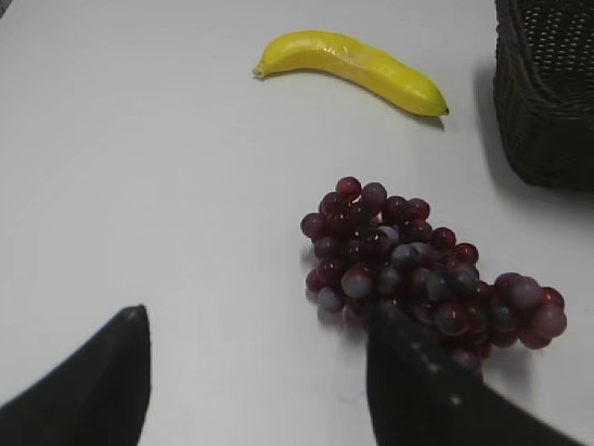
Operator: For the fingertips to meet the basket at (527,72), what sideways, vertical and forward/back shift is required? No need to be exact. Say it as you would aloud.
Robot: Right twenty-one centimetres, up two centimetres, forward thirty-two centimetres.
